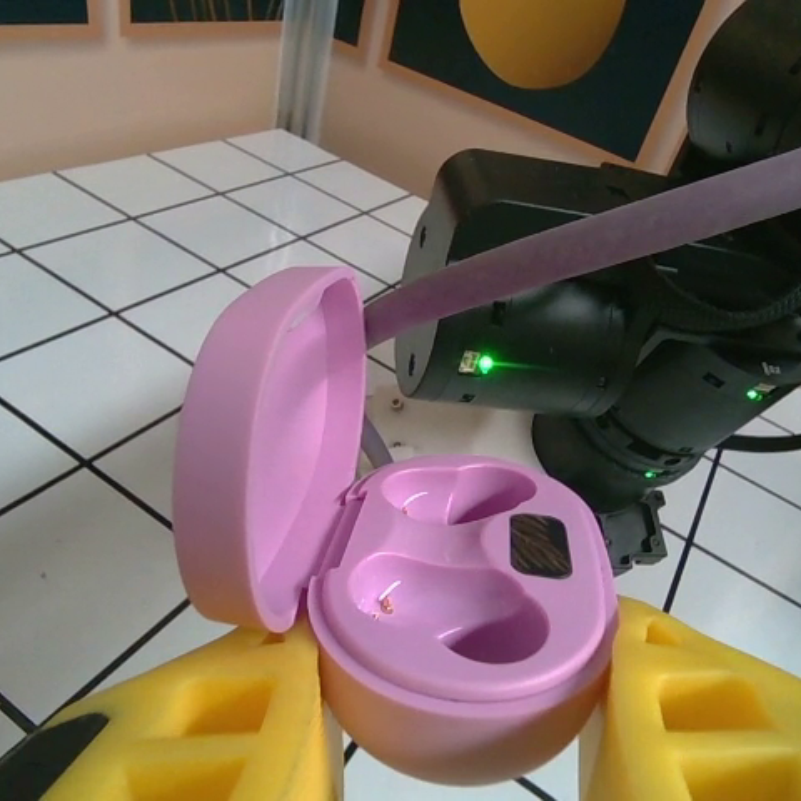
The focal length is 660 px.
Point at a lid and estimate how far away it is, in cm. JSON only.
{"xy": [259, 396], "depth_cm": 6.4}
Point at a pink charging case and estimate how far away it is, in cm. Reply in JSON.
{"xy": [449, 576], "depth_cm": 8.8}
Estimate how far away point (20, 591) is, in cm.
28.7
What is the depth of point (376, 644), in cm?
7.3
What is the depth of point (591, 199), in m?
0.17
